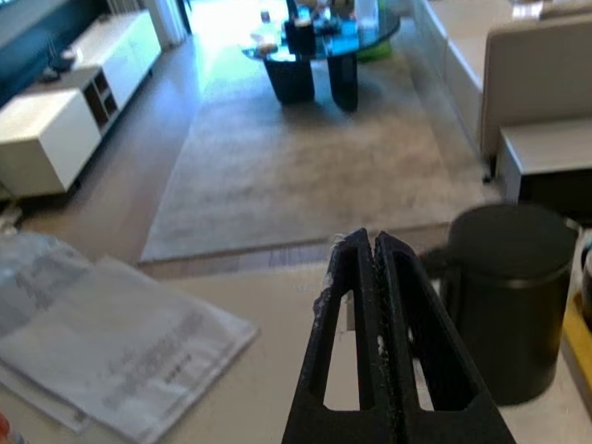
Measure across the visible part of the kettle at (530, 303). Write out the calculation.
True size ≈ 17.9 cm
Edge pixels: (481, 207), (557, 356)
Size in the image = √((557 − 481)² + (356 − 207)²) = 167 px
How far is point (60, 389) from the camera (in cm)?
66.4
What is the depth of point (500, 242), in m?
0.492
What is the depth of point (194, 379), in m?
0.653
